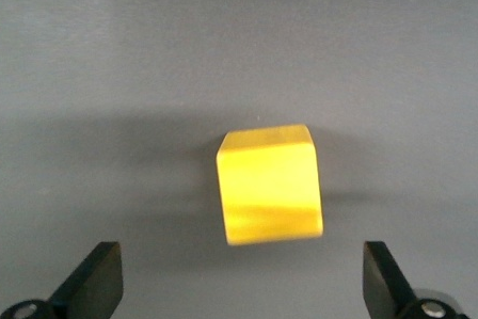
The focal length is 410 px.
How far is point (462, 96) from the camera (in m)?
0.24
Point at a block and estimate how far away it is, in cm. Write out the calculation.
Position in the image: (269, 180)
Edges: (220, 189), (318, 179)
Apparent size = sqrt((318 - 220)^2 + (189 - 179)^2) = 99 px
Real size: about 4.7 cm
Distance = focal length * real size / apparent size = 410 * 4.7 / 99 = 19.5 cm
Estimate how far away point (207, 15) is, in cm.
24.0
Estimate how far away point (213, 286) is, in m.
0.26
